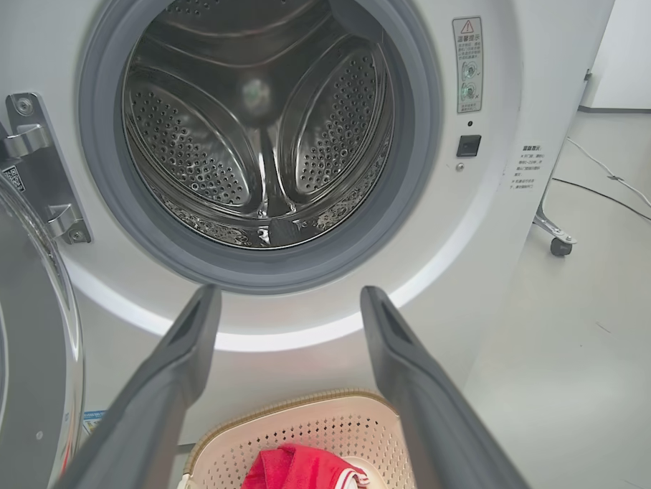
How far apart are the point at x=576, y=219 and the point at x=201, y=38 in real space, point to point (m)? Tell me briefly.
Around 1.270 m, point to point.

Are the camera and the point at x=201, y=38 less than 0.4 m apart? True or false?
False

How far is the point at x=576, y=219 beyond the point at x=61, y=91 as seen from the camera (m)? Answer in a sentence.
The point at x=576, y=219 is 0.975 m farther back.

